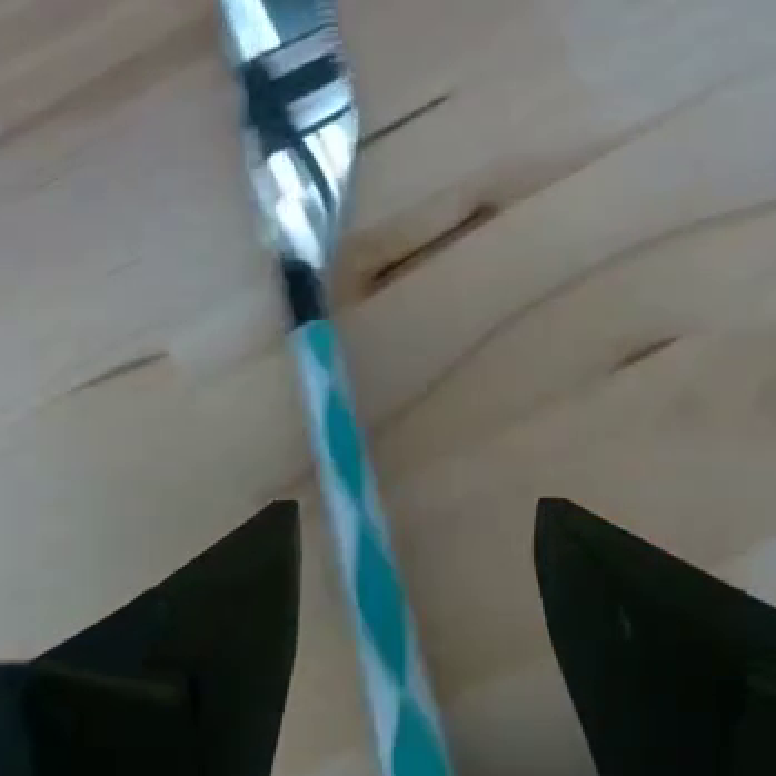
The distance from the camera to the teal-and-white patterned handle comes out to 13 cm.
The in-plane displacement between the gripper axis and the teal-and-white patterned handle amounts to 0 cm left and 4 cm down.
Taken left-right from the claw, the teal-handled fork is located 2 cm left.
